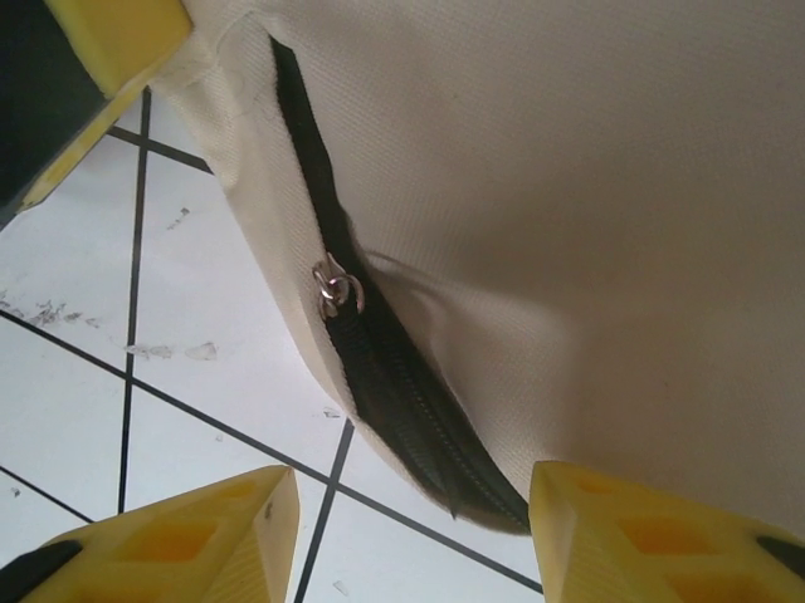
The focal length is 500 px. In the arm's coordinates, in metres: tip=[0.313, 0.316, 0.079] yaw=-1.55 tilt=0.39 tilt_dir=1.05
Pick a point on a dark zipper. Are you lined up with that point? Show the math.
Dark zipper: pixel (406, 392)
Spot straight below the gripper: (460, 404)
Offset right in the image ≈ -0.012 m
Offset up in the image ≈ 0.004 m
Image right, in the arm's axes = (cos(yaw), sin(yaw)) = (cos(-1.55), sin(-1.55)) = (0.021, -1.000)
Image up, in the arm's axes = (-sin(yaw), cos(yaw)) = (1.000, 0.021)
Move = offset right * image right + offset up * image up = -0.012 * (0.021, -1.000) + 0.004 * (1.000, 0.021) = (0.004, 0.012) m
Target = tip + move = (0.313, 0.316) + (0.004, 0.012) = (0.317, 0.328) m
Distance to move = sqrt(0.004^2 + 0.012^2) = 0.013 m
Lined up (within 0.02 m)? 0.013 < 0.02, so yes
